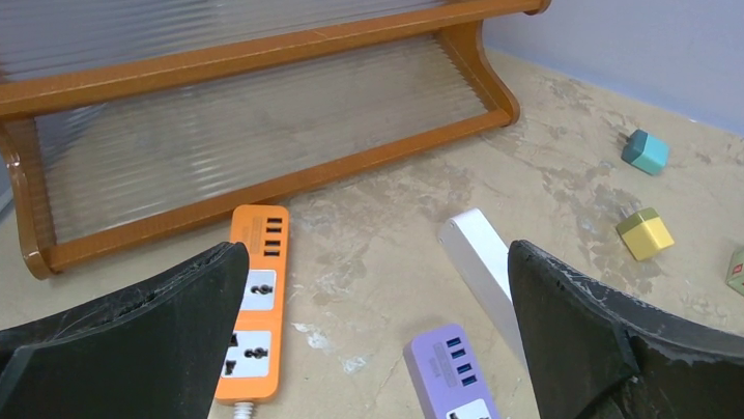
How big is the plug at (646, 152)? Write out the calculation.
True size ≈ 5.4 cm
Endpoints: (625, 140), (665, 163)
Size in pixels = sqrt((665 - 625)^2 + (163 - 140)^2) = 46 px
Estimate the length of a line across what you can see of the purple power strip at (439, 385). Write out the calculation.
True size ≈ 5.2 cm
Endpoints: (418, 394), (479, 369)
Size in pixels = sqrt((479 - 418)^2 + (394 - 369)^2) = 66 px
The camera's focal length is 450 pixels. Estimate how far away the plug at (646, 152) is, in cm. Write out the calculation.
Distance = focal length * true size / size in pixels = 450 * 5.4 / 46 = 52.8 cm
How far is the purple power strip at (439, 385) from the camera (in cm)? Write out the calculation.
Distance = focal length * true size / size in pixels = 450 * 5.2 / 66 = 35.5 cm
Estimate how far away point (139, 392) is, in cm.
8.7
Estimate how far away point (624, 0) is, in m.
0.538
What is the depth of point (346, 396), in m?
0.358
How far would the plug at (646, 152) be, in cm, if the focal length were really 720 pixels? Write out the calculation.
Distance = focal length * true size / size in pixels = 720 * 5.4 / 46 = 84.5 cm
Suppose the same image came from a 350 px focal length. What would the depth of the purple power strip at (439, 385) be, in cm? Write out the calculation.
Distance = focal length * true size / size in pixels = 350 * 5.2 / 66 = 27.6 cm
